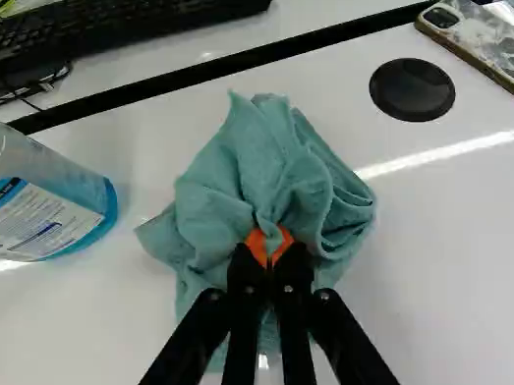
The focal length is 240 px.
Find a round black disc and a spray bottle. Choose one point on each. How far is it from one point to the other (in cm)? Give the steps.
Round black disc: pixel (412, 89), depth ≈ 25.9 cm
Spray bottle: pixel (36, 201), depth ≈ 16.3 cm
Gap across the image ≈ 34.6 cm
Depth gap = 25.9 - 16.3 = 9.6 cm
Distance = √(gap across the image² + depth gap²) = √(34.6² + 9.6²) = 35.9 cm
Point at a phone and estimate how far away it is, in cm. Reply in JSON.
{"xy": [494, 43], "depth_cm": 26.1}
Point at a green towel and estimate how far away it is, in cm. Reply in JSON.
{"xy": [263, 162], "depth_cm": 15.4}
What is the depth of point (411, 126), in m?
0.246
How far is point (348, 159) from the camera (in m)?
0.240
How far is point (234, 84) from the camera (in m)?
0.289
